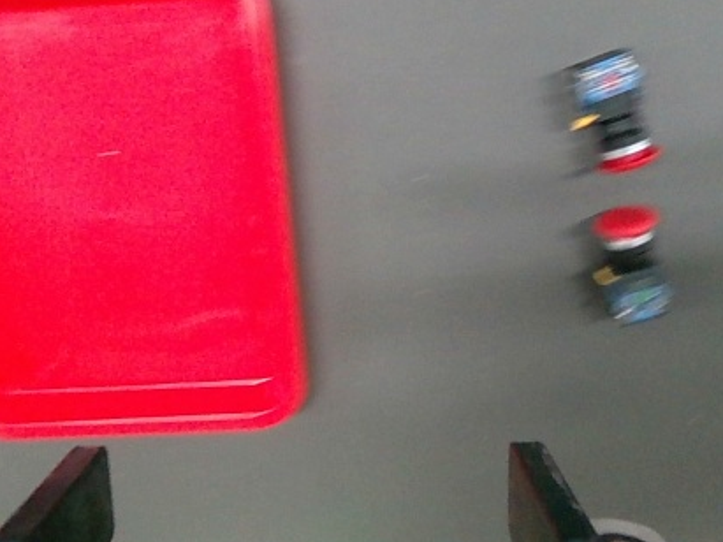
**Question:** Is the spot at pixel x=145, y=161 set back farther from the camera than the spot at pixel x=634, y=520? Yes or no?
**Answer:** no

**Question:** How much distance separates the camera from the spot at pixel x=264, y=347?
**Answer:** 52.4 cm

**Question:** How far back from the lens is the spot at pixel x=454, y=94?
**Answer:** 45.5 cm

**Question:** Based on this photo, what's the distance between the spot at pixel x=359, y=117 and the spot at pixel x=145, y=161?
**Answer:** 15.3 cm

